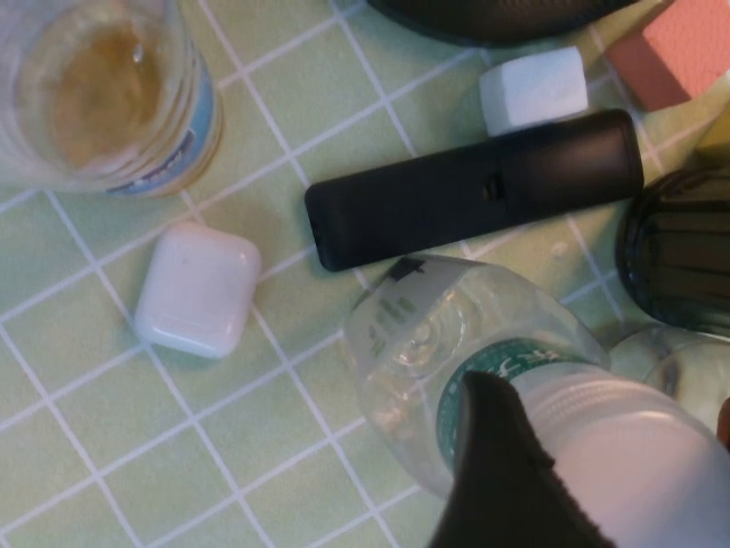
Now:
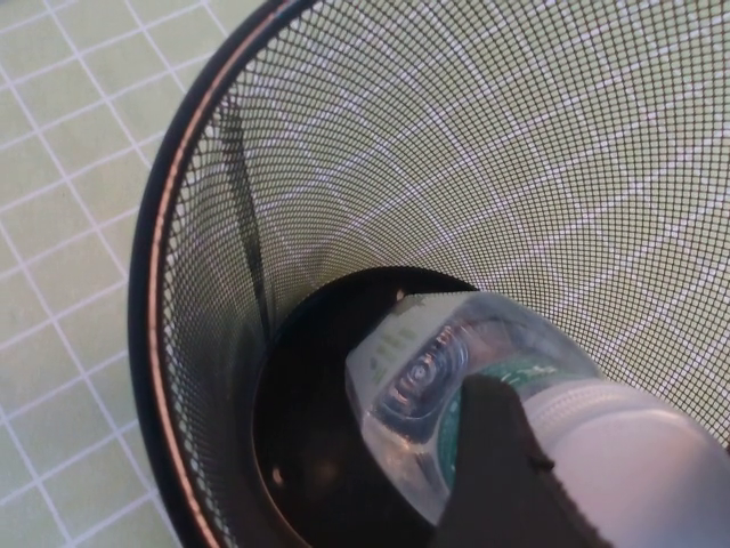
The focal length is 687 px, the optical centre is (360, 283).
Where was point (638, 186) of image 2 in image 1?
out of view
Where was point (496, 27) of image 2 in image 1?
out of view
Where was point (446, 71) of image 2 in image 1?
out of view
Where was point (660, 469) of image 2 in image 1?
moved
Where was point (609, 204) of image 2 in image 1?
out of view
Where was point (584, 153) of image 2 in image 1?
out of view
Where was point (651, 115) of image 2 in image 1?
out of view
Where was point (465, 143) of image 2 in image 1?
out of view
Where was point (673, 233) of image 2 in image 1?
out of view
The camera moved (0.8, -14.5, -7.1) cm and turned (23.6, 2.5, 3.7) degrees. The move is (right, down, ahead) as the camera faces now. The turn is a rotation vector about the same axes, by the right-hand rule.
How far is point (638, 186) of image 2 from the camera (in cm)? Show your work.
In image 1: out of view, so can't triangulate
Estimated depth ~ 49.5 cm
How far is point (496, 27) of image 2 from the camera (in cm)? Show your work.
In image 1: out of view, so can't triangulate
Estimated depth ~ 52.7 cm
